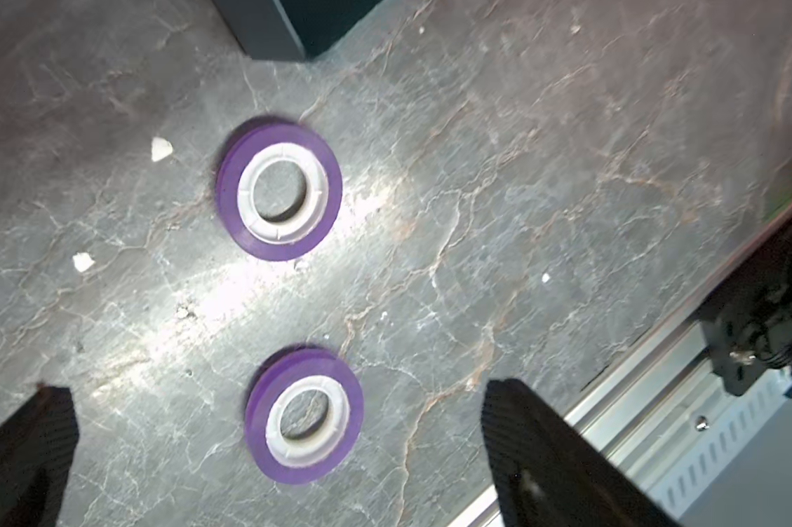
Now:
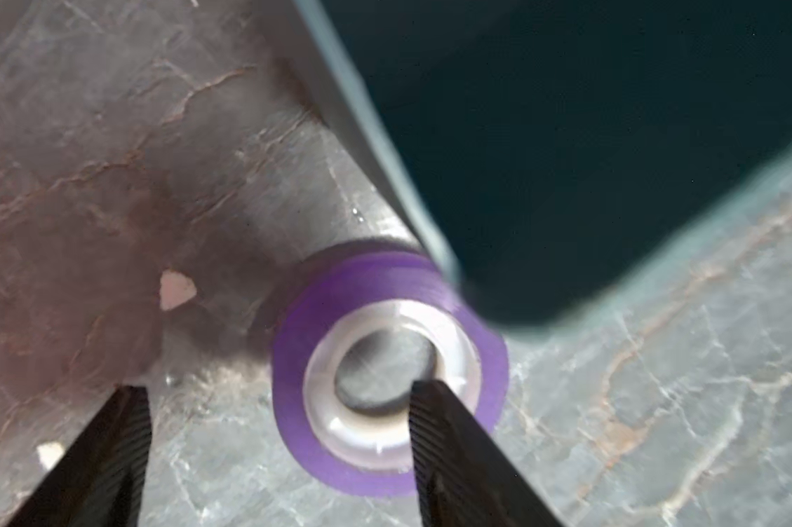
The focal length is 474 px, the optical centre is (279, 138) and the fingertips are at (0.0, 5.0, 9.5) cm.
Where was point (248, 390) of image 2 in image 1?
[204, 209]
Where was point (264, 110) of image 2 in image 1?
[209, 44]
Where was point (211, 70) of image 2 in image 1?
[180, 21]
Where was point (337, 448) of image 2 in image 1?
[257, 235]
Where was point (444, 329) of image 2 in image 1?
[308, 160]
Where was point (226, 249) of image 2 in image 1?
[190, 124]
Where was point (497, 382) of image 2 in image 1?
[337, 189]
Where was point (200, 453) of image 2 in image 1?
[176, 252]
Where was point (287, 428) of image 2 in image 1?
[228, 223]
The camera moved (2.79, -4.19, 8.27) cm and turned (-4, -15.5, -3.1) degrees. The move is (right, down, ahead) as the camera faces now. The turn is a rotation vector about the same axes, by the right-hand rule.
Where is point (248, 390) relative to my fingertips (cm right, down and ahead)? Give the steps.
Same point in image 1: (204, 209)
Lens distortion: small
With the camera's turn undone = (204, 209) rotated by (4, 15.5, 3.1) degrees = (330, 174)
Shift in y = 174 − 390 = -216 px
Pixels from centre = 174 − 138 = 36 px
Depth = (focal length × move down − pixels from centre × move ahead) / shift = (474 × (-4.19) − 36 × 8.27) / (-216) = (-1986.06 − 297.72) / (-216) = -2283.78 / (-216) = 10.6 cm
Right of the camera ≈ -0.7 cm
Down from the camera ≈ 5.3 cm
From the fingertips = (right, down, depth) − fingertips = (-0.7, 5.3, 10.6) − (0.0, 5.0, 9.5) = (-0.7, 0.3, 1.1) cm
Between the fingers? maybe
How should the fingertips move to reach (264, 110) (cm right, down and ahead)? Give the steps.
Same point in image 1: (209, 44)
Lens distortion: small, but non-square pixels can throw off triangulation
Depth by eye ≈ 10.0 cm
Right of the camera = (x − centre x) × depth / focal length = (264 − 279) × 10.0 / 474 = -0.3 cm
Down from the camera = (y − centre y) × depth / focal length = (110 − 138) × 10.0 / 474 = -0.6 cm
From the fingertips = (right, down, depth) − fingertips = (-0.3, -0.6, 10.0) − (0.0, 5.0, 9.5) = (-0.3, -5.6, 0.5) cm
Between the fingers? no
